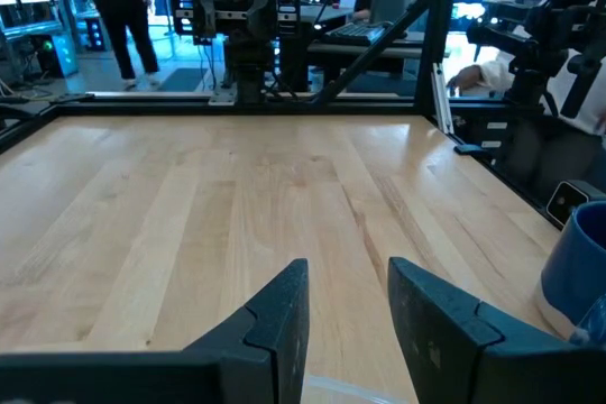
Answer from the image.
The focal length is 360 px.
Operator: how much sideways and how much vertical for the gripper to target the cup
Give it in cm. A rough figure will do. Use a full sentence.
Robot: Lining the jaws up with the cup requires a translation of 18 centimetres to the right and 8 centimetres down.
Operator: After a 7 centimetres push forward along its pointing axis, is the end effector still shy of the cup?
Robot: Yes.
